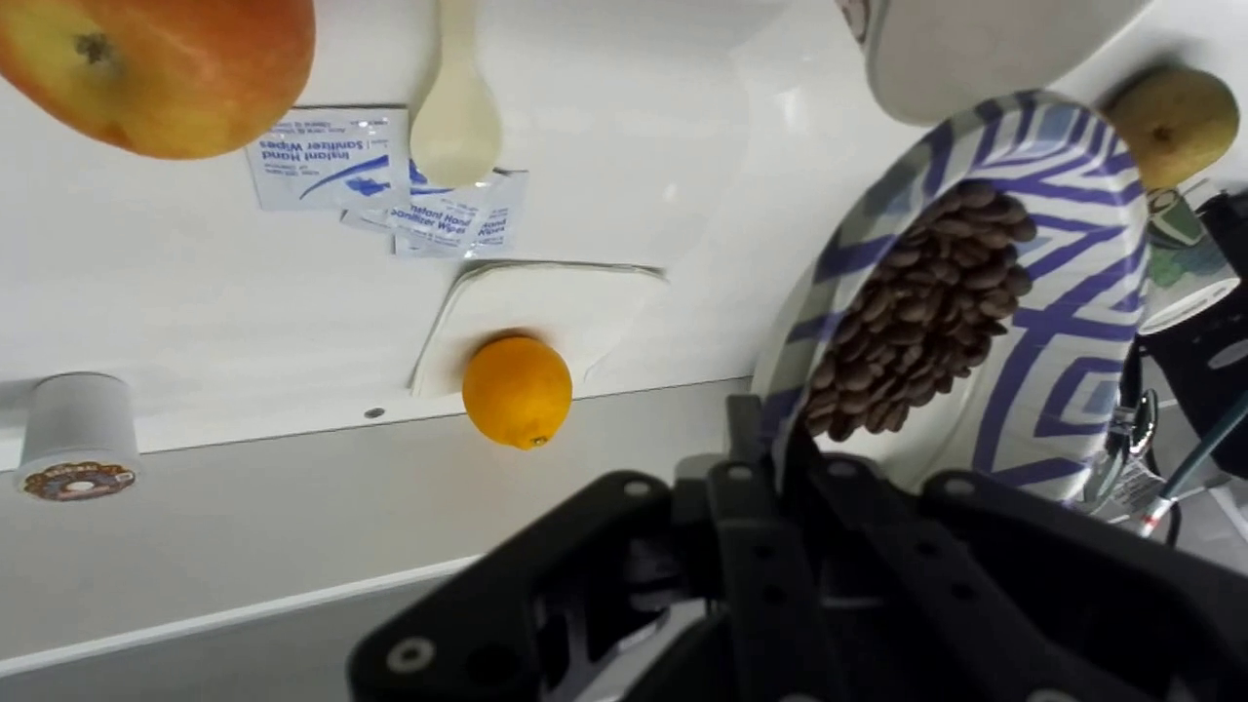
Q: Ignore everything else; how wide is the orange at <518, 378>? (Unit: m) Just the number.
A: 0.062
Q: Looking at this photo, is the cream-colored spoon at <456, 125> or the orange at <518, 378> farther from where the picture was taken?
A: orange
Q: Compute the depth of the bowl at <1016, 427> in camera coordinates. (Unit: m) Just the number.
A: 0.195
